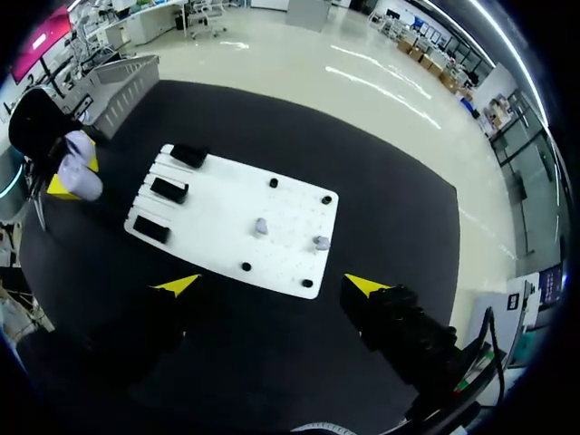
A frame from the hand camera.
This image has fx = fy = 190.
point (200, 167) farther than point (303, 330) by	4.7 centimetres.
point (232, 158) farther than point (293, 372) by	8.7 centimetres.
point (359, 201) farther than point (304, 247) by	3.9 centimetres.
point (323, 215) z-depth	27.0 centimetres.
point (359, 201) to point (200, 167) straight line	25.3 centimetres.
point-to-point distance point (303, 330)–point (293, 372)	7.2 centimetres.
